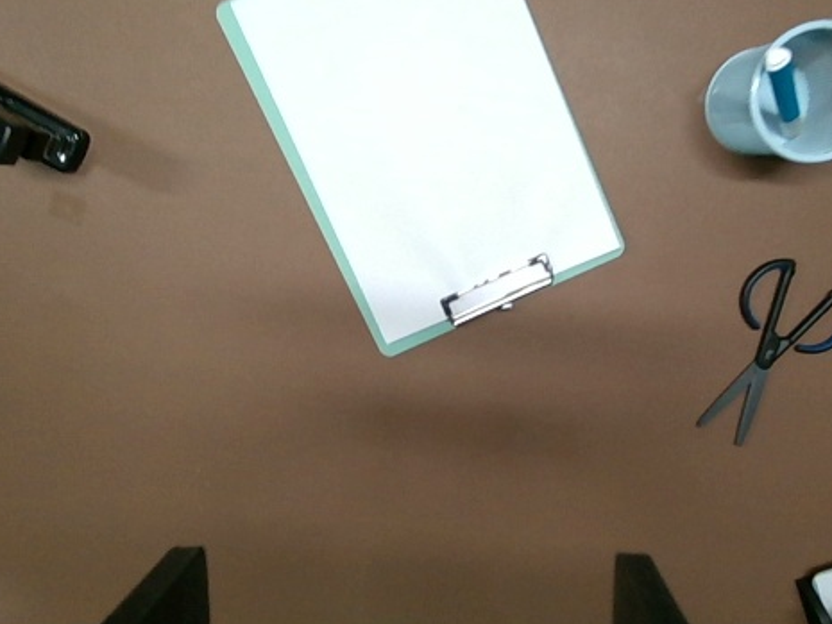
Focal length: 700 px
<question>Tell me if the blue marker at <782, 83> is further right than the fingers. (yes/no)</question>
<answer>yes</answer>
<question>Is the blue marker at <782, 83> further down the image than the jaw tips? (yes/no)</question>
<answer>no</answer>
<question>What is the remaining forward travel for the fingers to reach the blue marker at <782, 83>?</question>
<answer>0.328 meters</answer>
